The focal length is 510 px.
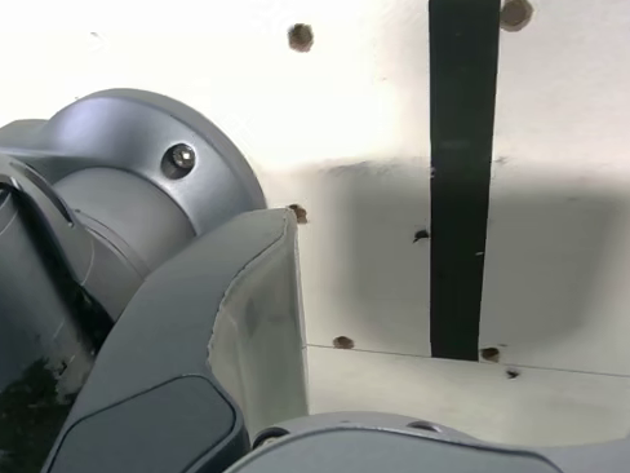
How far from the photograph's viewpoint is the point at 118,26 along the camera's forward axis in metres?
0.178

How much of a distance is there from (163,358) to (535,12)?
0.139 meters

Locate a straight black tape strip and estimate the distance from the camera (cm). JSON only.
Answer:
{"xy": [462, 169], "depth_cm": 17.8}

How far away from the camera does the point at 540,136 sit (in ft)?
0.544

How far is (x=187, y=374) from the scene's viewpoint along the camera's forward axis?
0.073 meters

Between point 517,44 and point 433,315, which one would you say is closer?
point 517,44

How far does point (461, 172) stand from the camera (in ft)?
0.585

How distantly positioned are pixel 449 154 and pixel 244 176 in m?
0.075

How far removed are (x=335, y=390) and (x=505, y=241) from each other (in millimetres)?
118

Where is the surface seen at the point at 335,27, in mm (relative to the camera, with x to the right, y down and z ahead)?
(6, -66, 162)

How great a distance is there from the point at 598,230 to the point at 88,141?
7.23 inches

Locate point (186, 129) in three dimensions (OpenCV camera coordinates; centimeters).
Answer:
(-4.6, -3.8, 18.1)

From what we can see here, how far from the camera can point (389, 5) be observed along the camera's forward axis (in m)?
0.155

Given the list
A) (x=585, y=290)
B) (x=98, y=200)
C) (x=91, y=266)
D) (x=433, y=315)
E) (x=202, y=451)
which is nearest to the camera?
(x=202, y=451)

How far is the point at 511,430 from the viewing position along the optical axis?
0.791ft

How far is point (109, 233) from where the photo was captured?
0.155 meters

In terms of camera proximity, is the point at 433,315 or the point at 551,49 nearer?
the point at 551,49

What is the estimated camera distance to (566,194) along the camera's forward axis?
0.174 meters
